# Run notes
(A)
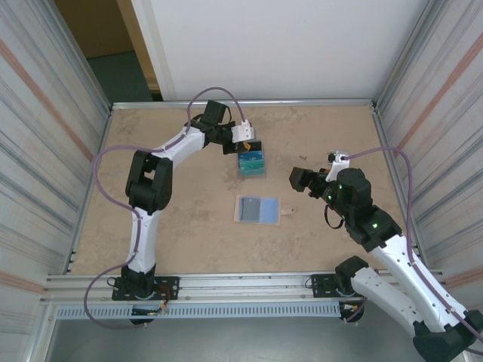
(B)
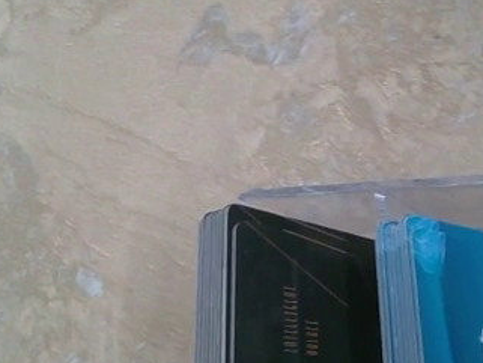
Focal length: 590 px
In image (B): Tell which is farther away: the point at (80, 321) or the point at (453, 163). Looks like the point at (80, 321).
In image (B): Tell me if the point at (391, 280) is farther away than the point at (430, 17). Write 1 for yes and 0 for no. 0
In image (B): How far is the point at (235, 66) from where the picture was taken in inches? The depth is 9.6 in.
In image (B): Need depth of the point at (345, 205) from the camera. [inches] 8.0 in.
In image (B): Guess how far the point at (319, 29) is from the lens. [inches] It's roughly 9.3 in from the lens.
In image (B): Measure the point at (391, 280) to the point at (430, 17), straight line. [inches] It's about 5.1 in.
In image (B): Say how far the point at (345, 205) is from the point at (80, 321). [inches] Best guess: 4.3 in.
